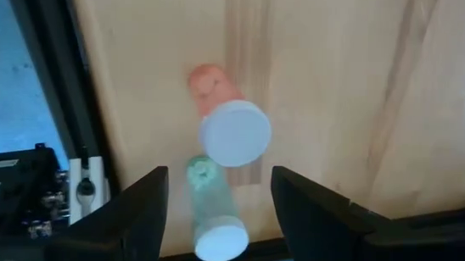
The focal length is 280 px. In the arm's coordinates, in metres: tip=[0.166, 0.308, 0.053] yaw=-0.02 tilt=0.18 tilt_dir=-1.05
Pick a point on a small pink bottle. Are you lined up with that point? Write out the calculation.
Small pink bottle: at (236, 125)
Spot straight below the gripper: (206, 110)
Offset right in the image ≈ 0.003 m
Offset up in the image ≈ 0.023 m, after correcting for the viewing angle (in raw pixels, the point is below the landing spot)
Image right, in the arm's axes = (cos(yaw), sin(yaw)) = (cos(-0.02), sin(-0.02)) = (1.000, -0.020)
Image up, in the arm's axes = (-sin(yaw), cos(yaw)) = (0.020, 1.000)
Move = offset right × image right + offset up × image up = 0.003 × (1.000, -0.020) + 0.023 × (0.020, 1.000) = (0.003, 0.023) m
Goal = tip + move = (0.166, 0.308) + (0.003, 0.023) = (0.169, 0.331) m
Distance to move = √(0.003² + 0.023²) = 0.023 m
Lined up (within 0.02 m)? 0.023 ≥ 0.02, so no
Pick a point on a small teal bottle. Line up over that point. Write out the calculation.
Small teal bottle: at (221, 236)
Spot straight below the gripper: (206, 110)
Offset right in the image ≈ 0.000 m
Offset up in the image ≈ -0.035 m
Image right, in the arm's axes = (cos(yaw), sin(yaw)) = (cos(-0.02), sin(-0.02)) = (1.000, -0.020)
Image up, in the arm's axes = (-sin(yaw), cos(yaw)) = (0.020, 1.000)
Move = offset right × image right + offset up × image up = 0.000 × (1.000, -0.020) + (-0.035) × (0.020, 1.000) = (-0.001, -0.035) m
Goal = tip + move = (0.166, 0.308) + (-0.001, -0.035) = (0.165, 0.273) m
Distance to move = √((-0.001)² + (-0.035)²) = 0.035 m
Lined up to begin with (within 0.02 m)? 0.035 ≥ 0.02, so no
